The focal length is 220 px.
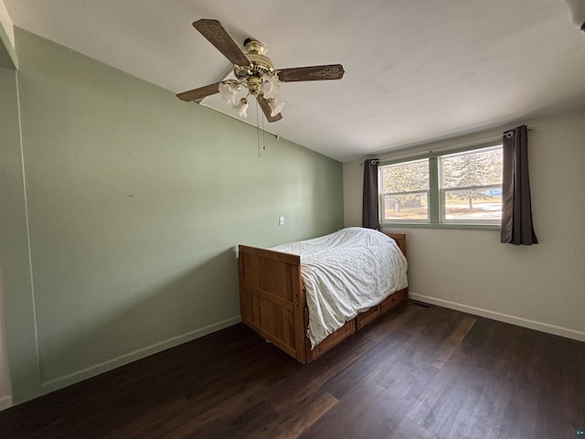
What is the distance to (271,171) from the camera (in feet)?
9.94

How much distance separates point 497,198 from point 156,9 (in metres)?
3.60

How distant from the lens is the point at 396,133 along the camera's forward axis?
2.77 m

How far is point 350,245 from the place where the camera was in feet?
9.08

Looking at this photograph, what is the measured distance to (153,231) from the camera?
209 cm

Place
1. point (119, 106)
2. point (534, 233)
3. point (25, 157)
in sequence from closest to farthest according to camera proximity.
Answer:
point (25, 157), point (119, 106), point (534, 233)

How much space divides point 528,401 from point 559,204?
6.11ft

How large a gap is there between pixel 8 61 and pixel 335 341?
323cm

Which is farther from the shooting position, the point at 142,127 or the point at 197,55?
the point at 142,127

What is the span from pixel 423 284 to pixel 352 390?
2097mm

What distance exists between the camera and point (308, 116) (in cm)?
251

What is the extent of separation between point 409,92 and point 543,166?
165 cm

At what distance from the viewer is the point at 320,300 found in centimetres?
191

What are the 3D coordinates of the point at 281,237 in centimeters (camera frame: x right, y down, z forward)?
(-16, 25, 313)

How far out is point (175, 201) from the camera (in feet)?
7.27

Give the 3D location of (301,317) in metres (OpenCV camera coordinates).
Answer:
(0.07, 0.82, 1.83)

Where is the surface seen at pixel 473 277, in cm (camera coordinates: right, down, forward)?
(221, 71, 268)

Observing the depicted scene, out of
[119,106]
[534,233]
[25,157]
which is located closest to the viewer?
[25,157]

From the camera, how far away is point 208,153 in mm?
2445

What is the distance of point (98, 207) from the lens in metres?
1.82

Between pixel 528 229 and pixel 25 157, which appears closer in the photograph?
pixel 25 157

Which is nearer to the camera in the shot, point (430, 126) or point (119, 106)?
point (119, 106)

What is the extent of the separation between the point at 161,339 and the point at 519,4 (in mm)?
3514
